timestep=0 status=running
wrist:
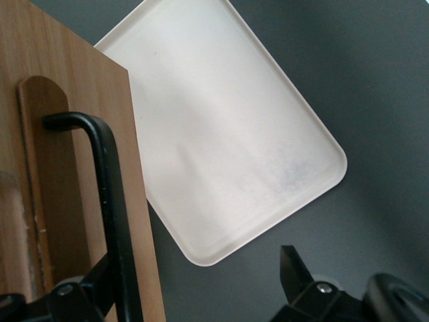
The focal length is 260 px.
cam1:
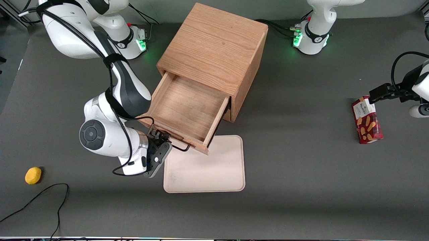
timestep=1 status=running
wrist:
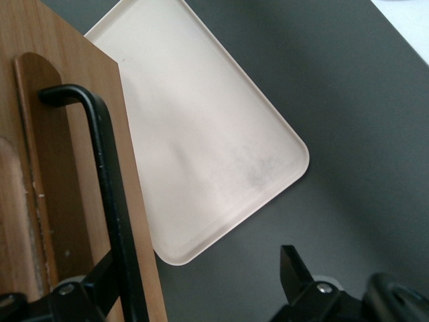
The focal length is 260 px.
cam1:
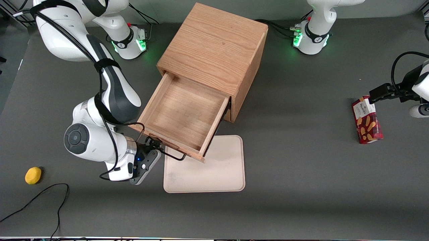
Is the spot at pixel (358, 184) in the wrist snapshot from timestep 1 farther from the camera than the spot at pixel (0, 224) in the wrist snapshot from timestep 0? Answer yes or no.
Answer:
Yes
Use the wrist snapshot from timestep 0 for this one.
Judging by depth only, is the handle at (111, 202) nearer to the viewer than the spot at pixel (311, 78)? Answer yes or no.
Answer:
Yes
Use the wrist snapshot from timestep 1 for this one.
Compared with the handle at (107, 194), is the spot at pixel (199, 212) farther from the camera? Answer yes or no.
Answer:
Yes
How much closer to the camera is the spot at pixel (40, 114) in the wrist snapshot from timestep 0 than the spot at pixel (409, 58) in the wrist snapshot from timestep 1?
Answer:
203 mm
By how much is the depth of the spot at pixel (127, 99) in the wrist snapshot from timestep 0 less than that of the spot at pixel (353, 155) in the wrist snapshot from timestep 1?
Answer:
115 mm
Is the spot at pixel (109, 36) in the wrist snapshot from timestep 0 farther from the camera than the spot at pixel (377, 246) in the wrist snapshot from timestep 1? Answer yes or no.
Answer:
Yes
